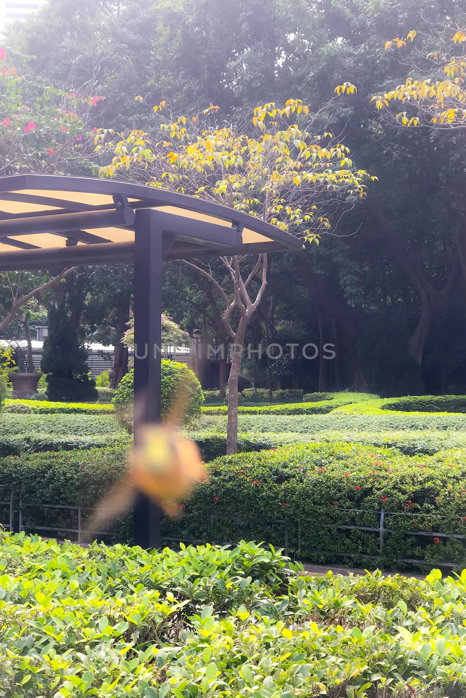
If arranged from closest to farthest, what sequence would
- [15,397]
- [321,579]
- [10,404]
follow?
1. [321,579]
2. [10,404]
3. [15,397]

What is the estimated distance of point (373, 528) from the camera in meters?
5.02

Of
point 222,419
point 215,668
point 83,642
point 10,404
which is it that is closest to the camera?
point 215,668

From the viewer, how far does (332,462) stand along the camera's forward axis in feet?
19.4

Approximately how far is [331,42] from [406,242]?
273 inches

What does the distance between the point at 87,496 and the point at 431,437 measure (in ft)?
14.8

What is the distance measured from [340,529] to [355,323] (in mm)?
18158

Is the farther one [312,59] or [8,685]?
[312,59]

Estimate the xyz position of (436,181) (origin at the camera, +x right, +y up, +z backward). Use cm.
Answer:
(607, 500, -1916)

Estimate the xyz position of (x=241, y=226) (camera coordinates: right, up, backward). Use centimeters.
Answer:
(7, 96, -504)

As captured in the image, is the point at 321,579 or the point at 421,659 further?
the point at 321,579

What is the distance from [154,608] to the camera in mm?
2578

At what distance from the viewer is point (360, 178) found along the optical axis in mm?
9680

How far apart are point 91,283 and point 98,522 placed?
1775 centimetres

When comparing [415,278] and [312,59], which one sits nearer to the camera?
[312,59]

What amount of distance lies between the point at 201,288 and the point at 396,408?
10.7 meters

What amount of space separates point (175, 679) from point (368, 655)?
677 mm

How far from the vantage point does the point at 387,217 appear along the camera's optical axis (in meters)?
20.4

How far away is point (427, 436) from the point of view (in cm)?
820

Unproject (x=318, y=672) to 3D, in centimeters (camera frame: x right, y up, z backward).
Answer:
(28, -105, -208)

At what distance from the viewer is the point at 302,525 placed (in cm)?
518

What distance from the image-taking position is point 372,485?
515cm

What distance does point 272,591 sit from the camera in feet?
9.98
